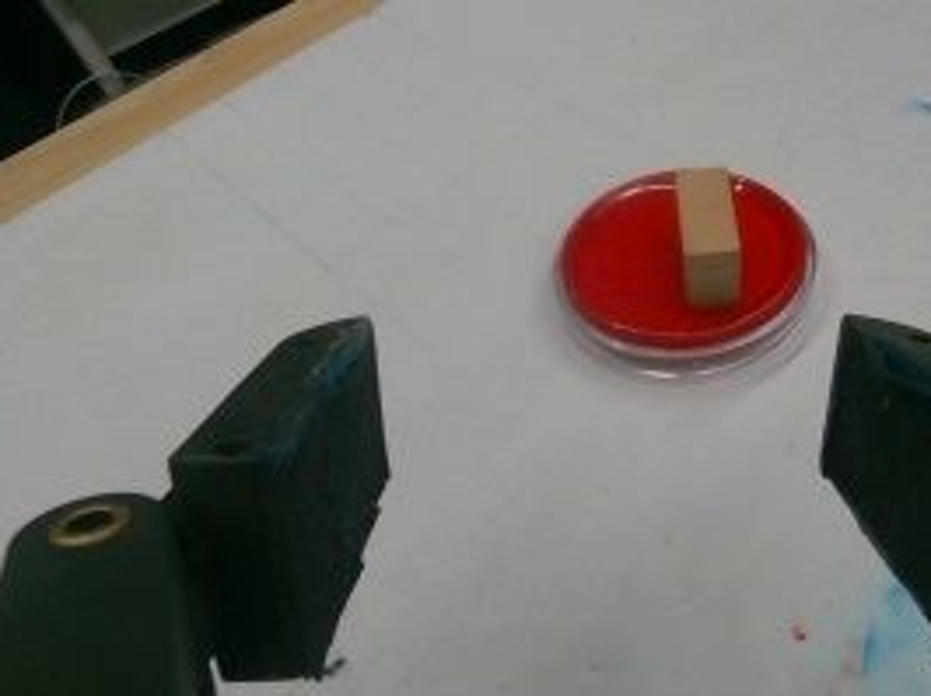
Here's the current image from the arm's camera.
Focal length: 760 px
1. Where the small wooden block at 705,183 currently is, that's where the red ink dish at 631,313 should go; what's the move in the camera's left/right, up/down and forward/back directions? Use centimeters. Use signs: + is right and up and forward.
(2.0, 3.6, -0.8)
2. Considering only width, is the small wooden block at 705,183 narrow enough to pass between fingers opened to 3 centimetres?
Yes
